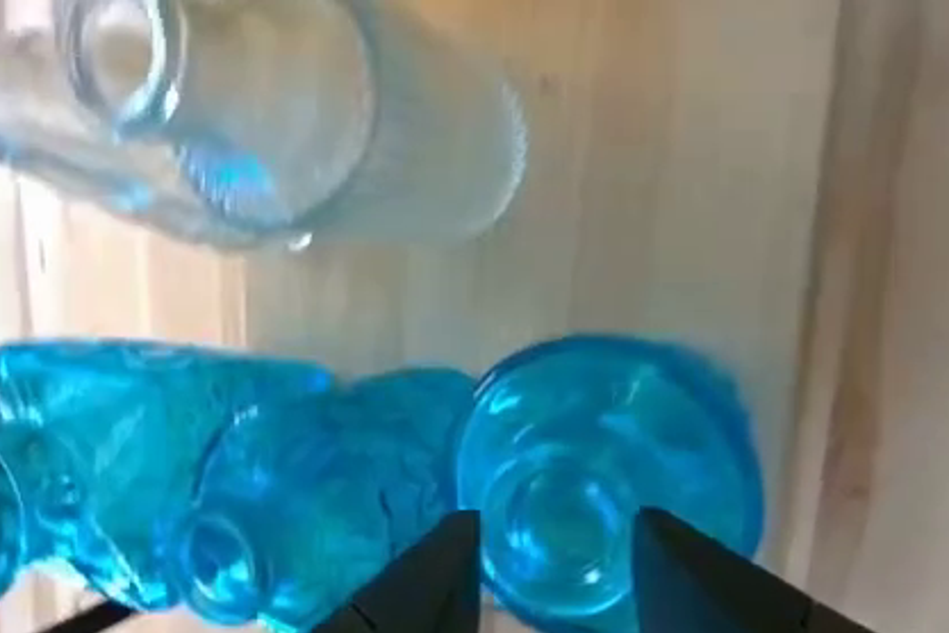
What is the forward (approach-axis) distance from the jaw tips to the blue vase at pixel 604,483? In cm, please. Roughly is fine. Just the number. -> 3
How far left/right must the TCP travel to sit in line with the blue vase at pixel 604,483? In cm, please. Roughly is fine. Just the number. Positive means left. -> -1
